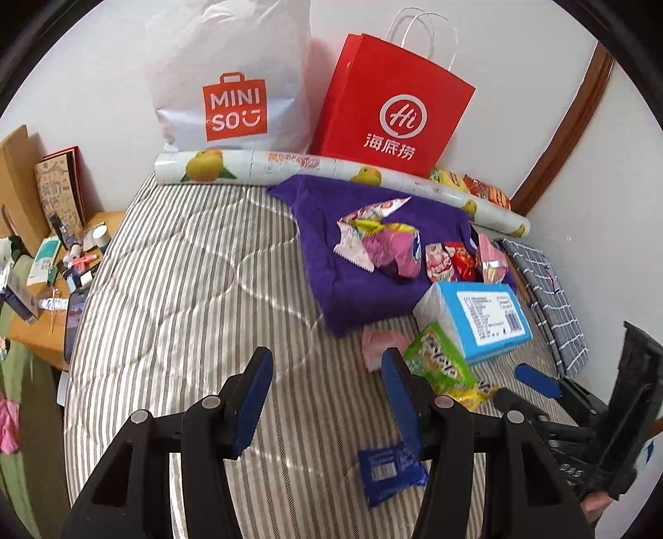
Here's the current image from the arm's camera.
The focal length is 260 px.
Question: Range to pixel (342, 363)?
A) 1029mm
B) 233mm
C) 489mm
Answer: B

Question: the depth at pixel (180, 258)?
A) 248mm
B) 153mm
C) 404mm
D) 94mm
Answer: A

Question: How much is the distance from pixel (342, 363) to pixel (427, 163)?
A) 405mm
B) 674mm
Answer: A

